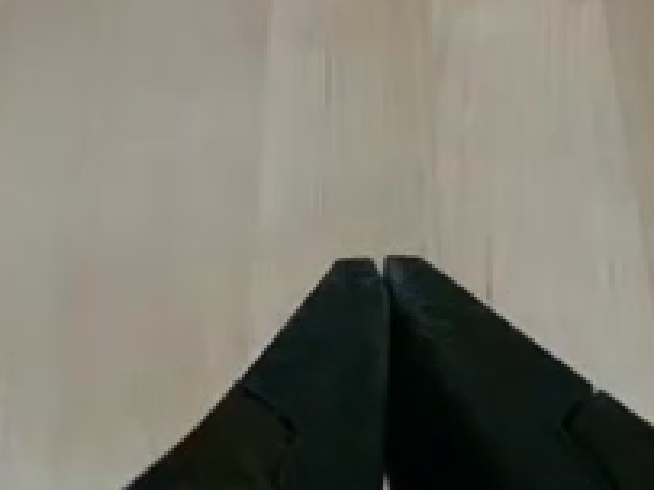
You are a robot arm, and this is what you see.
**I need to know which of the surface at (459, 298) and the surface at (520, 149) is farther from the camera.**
the surface at (520, 149)

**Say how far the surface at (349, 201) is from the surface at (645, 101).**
around 7.9 centimeters

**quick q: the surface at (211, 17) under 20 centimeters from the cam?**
no

